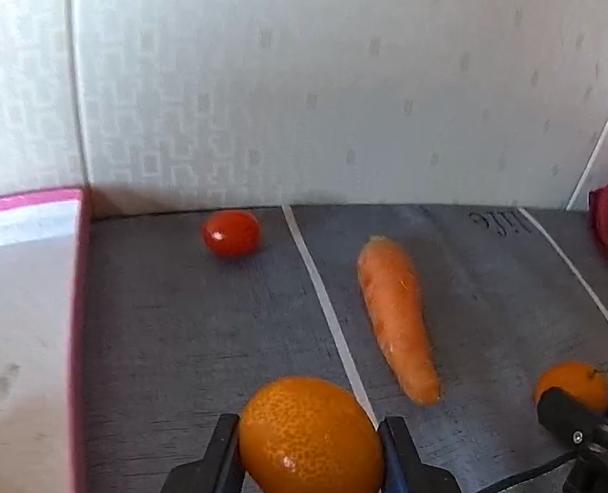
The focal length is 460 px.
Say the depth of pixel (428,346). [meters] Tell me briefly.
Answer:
Pixel (428,346) has a depth from the camera of 0.20 meters.
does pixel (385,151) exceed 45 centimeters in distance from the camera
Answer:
No.
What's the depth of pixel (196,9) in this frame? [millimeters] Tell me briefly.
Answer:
Seen from the camera, pixel (196,9) lies at a depth of 208 millimeters.
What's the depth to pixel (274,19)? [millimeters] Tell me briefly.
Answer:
Looking through the camera, pixel (274,19) is about 221 millimeters away.
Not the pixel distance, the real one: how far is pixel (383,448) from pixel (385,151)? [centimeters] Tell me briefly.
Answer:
The direct distance between pixel (383,448) and pixel (385,151) works out to 22 centimeters.
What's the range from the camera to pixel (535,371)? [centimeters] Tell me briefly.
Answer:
Along the camera's viewing axis, pixel (535,371) is 21 centimeters out.
